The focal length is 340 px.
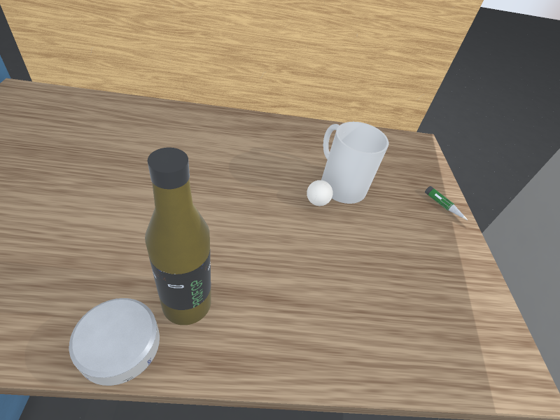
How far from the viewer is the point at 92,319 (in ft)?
1.203

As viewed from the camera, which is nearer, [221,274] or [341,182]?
[221,274]

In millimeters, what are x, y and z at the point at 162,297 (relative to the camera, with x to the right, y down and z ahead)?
(-129, 95, 374)

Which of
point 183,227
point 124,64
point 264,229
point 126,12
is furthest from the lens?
point 124,64

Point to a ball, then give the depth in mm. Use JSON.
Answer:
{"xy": [319, 192], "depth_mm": 547}

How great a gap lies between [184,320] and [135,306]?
58 millimetres

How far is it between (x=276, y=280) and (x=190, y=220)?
8.07 inches

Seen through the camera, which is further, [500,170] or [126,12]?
[500,170]

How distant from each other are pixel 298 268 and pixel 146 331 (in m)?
0.213

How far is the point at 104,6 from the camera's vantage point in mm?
691

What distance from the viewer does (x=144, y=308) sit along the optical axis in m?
0.383

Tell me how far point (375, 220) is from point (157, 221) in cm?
38.3

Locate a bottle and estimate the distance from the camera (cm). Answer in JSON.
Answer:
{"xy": [178, 240], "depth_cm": 30.1}

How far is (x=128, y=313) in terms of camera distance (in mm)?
376

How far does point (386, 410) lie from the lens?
15.16 inches

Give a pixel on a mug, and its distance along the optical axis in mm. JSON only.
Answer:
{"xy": [351, 163], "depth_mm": 530}

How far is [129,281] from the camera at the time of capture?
43.9 centimetres

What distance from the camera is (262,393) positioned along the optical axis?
1.224ft

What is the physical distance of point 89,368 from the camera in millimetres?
335

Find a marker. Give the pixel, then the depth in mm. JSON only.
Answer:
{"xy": [443, 201], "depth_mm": 610}

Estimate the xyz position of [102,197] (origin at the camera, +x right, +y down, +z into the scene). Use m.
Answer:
(-0.272, -0.020, 0.527)
